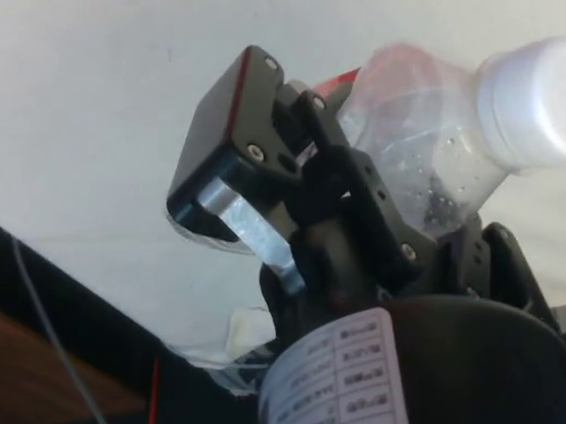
What's the depth of the spot at (40, 22) in this frame in metres?
0.524
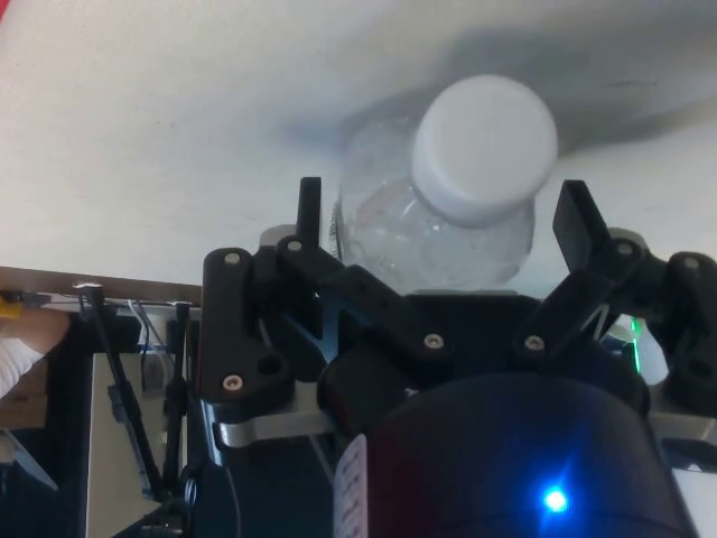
What's the depth of the spot at (304, 39) in this frame in metres?
0.173
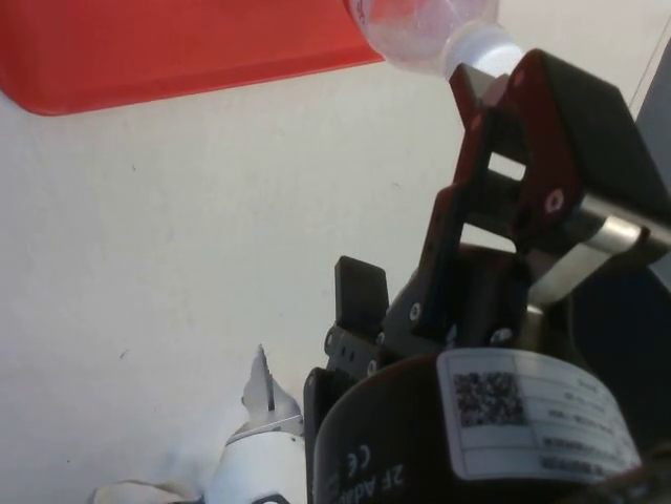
What's the depth of the spot at (528, 18) in this frame in metres?
0.556
